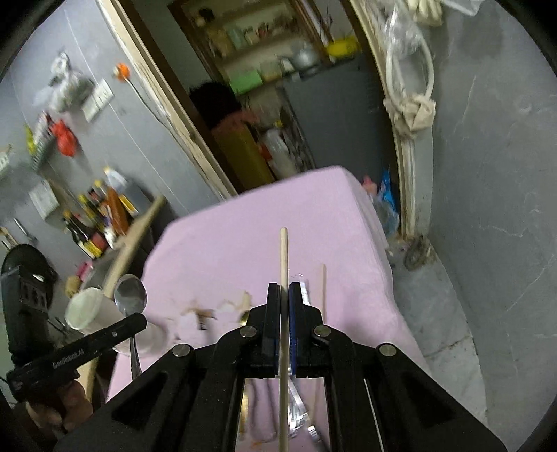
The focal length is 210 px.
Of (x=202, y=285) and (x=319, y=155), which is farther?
(x=319, y=155)

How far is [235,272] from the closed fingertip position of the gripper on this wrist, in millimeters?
195

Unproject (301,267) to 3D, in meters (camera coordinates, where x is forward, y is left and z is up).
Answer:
(0.272, -0.028, -0.042)

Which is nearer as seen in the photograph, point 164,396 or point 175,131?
point 164,396

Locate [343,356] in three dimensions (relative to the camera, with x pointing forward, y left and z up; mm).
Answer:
(64, -22, -43)

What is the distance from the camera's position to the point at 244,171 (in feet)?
5.230

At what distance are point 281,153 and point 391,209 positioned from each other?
3.038 ft

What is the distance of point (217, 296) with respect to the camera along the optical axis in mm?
292

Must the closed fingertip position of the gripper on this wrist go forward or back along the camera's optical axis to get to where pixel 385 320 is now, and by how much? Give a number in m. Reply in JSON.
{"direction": "forward", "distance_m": 0.055}

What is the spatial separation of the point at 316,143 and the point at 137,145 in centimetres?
81.7

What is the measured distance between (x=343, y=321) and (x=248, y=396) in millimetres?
129

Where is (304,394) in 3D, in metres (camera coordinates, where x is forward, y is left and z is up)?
(0.160, -0.022, -0.151)

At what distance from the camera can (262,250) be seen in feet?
1.050

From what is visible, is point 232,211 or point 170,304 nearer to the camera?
point 170,304

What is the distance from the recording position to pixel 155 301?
0.336 metres

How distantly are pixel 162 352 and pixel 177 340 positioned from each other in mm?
40

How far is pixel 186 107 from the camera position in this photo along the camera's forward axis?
1.979ft

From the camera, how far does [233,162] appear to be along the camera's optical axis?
5.066 ft

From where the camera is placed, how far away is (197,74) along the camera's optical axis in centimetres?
134.1

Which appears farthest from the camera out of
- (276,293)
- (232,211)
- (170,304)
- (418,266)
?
(418,266)

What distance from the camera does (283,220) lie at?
348mm

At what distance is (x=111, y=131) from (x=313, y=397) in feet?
3.045

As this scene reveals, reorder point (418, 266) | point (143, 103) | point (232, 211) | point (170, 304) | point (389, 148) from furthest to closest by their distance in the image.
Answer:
1. point (389, 148)
2. point (418, 266)
3. point (143, 103)
4. point (232, 211)
5. point (170, 304)

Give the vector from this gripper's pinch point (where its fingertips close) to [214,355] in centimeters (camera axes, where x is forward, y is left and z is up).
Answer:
(-6.3, 2.5, -0.7)

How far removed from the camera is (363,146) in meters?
1.015

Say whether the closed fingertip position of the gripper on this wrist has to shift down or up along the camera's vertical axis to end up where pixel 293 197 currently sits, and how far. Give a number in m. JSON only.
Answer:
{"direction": "up", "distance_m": 0.103}

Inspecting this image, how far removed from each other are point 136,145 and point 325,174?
673 millimetres
